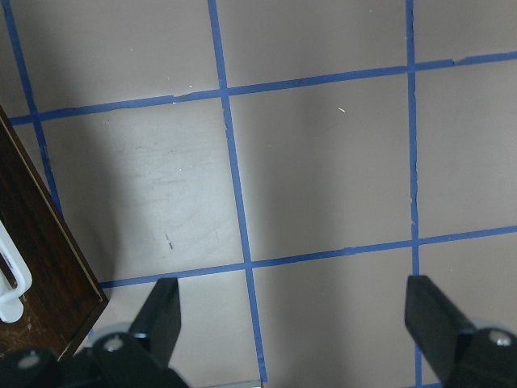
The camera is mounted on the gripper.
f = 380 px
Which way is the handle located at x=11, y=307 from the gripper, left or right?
Left.
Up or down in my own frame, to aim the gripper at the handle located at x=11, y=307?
Down.
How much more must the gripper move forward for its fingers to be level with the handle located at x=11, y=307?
Around 6.6 inches.
